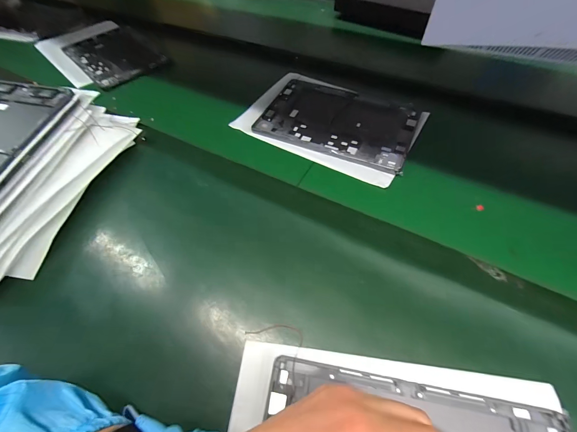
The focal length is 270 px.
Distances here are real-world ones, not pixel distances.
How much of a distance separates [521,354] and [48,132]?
2.012 feet

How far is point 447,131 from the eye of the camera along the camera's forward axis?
45.1cm

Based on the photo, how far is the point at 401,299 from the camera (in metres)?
0.29

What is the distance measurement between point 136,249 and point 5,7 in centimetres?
101.4

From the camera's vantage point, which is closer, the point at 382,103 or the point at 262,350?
the point at 262,350

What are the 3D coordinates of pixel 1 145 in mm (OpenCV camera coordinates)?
(-400, -98, 380)

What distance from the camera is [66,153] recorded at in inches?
14.89

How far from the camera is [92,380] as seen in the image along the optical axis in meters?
0.29

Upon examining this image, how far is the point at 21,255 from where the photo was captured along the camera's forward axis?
332 millimetres

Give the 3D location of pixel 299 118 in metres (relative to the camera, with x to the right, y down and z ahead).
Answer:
(0.020, -0.173, 0.482)

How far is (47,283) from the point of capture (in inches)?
13.74

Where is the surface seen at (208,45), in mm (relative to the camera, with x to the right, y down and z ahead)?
(-192, -411, 653)

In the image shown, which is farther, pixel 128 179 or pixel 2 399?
pixel 128 179

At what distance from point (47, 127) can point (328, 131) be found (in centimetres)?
40.8

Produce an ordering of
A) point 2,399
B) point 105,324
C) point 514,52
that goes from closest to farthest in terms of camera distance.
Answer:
point 2,399, point 105,324, point 514,52

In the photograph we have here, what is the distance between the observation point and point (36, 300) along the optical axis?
0.34 metres

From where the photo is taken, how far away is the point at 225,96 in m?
0.60

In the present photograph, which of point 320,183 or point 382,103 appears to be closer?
point 320,183

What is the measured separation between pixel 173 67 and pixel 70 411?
64.7cm

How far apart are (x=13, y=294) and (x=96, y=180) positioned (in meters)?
0.17

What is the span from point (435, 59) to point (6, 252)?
918mm

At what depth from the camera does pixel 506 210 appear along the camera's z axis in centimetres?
36.2

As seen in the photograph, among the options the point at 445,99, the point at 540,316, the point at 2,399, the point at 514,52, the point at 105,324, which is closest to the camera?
the point at 2,399
